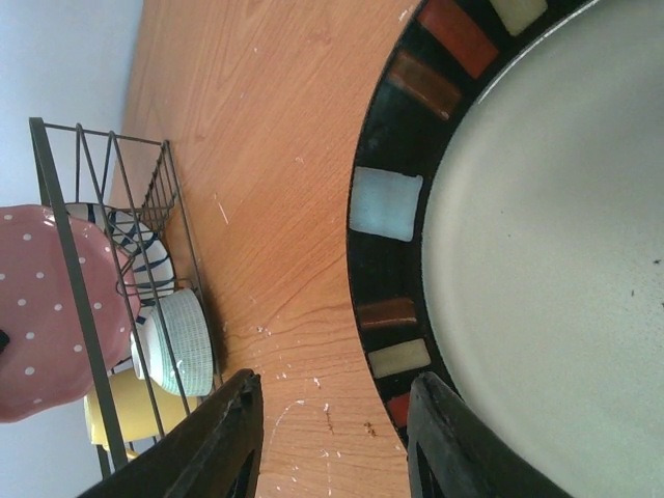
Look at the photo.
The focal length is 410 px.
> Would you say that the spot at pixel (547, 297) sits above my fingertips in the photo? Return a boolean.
true
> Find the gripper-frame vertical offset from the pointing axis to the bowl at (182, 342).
18.3 cm down
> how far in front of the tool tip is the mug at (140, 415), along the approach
around 21.4 cm
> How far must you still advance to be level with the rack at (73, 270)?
around 22.1 cm
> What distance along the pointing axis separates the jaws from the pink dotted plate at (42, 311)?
around 23.6 cm
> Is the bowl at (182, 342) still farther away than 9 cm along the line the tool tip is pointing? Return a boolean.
true
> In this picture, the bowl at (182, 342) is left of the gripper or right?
left
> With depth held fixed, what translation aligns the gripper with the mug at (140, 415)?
20.1 cm left, 27.3 cm down
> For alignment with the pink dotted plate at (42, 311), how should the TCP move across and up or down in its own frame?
28.0 cm left, 15.9 cm down
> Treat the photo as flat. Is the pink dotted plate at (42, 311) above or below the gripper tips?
above
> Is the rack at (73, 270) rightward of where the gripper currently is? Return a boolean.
false
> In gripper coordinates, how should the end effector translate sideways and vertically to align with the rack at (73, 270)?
22.4 cm left, 10.3 cm down
